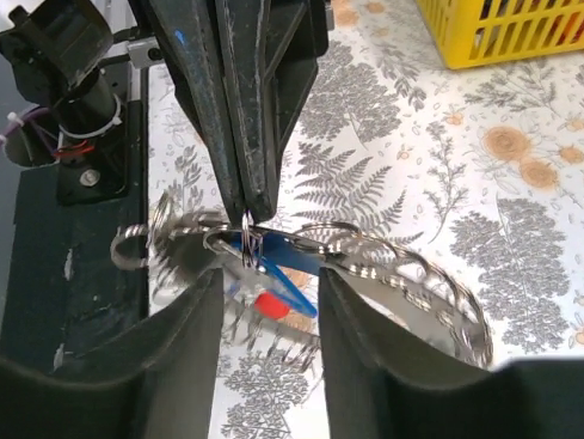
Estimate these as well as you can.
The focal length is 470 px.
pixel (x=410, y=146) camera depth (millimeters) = 442
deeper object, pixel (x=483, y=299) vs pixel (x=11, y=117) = pixel (x=11, y=117)
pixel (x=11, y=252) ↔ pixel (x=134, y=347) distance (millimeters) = 405
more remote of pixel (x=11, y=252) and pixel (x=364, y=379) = pixel (x=11, y=252)
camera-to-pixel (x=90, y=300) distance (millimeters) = 387
